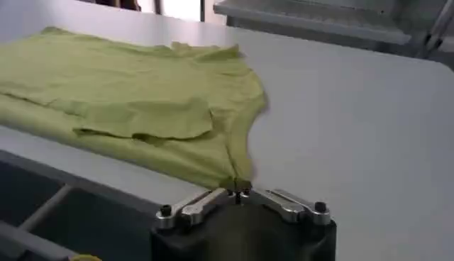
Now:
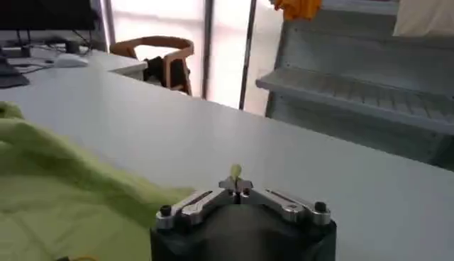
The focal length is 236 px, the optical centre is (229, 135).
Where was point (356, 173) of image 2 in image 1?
[302, 54]
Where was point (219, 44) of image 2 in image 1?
out of view
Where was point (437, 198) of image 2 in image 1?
[355, 63]
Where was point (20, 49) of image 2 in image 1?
out of view
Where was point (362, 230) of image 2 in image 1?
[305, 80]
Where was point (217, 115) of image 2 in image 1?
[186, 26]
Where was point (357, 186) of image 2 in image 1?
[303, 61]
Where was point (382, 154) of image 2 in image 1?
[321, 44]
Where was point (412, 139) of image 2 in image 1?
hidden
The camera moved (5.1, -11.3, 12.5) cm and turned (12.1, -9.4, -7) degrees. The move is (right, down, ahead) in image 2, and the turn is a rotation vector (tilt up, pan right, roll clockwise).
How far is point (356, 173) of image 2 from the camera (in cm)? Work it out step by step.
Match in image 1: (302, 54)
Lens distortion: small
Without the rotation = (302, 54) rotated by (-12.1, 9.4, 7) degrees = (349, 115)
Shift in y = 115 − 173 = -58 px
Pixels from centre = 115 − 135 = -20 px
Depth = (focal length × move down − pixels from centre × move ahead) ÷ shift = (236 × (-11.3) − (-20) × 12.5) ÷ (-58) = (-2666.8 − (-250)) ÷ (-58) = -2416.8 ÷ (-58) = 41.7 cm
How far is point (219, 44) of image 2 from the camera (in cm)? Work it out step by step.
Match in image 1: out of view, so can't triangulate
Depth by eye ≈ 183.3 cm
